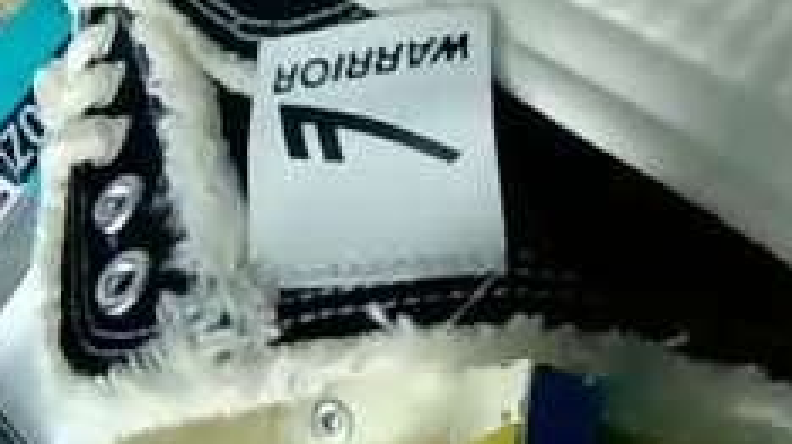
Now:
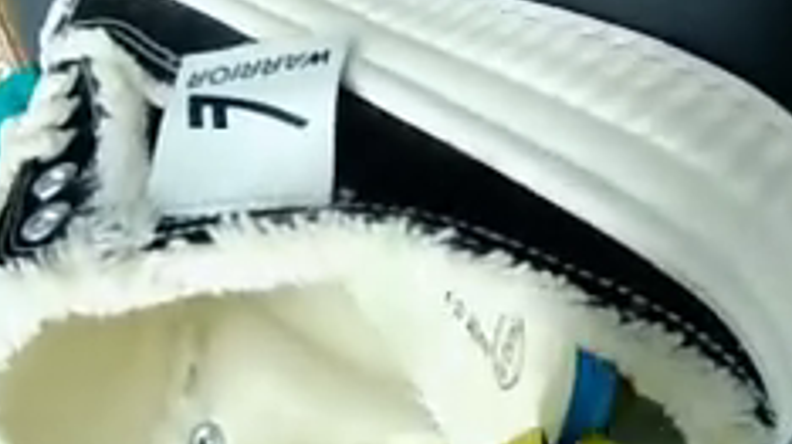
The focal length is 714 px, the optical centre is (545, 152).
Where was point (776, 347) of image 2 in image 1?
out of view
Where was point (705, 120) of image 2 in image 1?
out of view
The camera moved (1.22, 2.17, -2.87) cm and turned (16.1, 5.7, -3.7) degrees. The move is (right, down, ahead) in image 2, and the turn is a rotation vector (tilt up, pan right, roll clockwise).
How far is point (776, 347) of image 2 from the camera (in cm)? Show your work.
Same point in image 1: out of view, so can't triangulate
Depth by eye ≈ 9.4 cm
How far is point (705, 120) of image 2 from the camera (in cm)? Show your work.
Same point in image 1: out of view, so can't triangulate
Depth by eye ≈ 10.3 cm
